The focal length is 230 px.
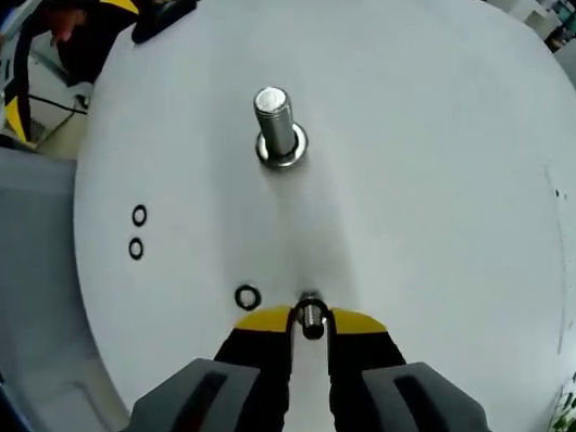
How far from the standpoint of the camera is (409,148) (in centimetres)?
16.2

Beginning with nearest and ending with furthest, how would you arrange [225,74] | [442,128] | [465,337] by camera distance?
[465,337] < [442,128] < [225,74]

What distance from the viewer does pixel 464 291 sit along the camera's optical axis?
0.459 ft

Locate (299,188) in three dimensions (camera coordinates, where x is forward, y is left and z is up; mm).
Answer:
(163, -8, 20)

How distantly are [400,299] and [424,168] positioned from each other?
10.3 centimetres

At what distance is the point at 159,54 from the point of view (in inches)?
7.98

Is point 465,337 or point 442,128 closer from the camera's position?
point 465,337

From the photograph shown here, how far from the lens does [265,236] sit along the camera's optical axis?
0.522ft

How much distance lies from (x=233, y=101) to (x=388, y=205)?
154mm

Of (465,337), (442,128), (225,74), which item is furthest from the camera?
(225,74)

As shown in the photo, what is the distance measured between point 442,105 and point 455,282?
163 mm

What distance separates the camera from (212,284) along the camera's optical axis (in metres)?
0.157

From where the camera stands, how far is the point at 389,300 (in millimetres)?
145

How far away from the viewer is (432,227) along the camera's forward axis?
151 mm

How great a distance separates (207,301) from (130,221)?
9.8cm

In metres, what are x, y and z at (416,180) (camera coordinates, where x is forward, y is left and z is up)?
(0.157, -0.099, 0.027)

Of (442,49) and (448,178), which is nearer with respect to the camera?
(448,178)

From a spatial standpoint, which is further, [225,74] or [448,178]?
[225,74]

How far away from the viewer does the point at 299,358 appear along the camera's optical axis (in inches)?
5.66

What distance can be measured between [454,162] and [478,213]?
0.163 feet

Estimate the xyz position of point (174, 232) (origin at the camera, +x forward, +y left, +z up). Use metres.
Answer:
(0.165, 0.089, -0.013)

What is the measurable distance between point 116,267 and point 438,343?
283 millimetres

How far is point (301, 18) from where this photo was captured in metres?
0.194
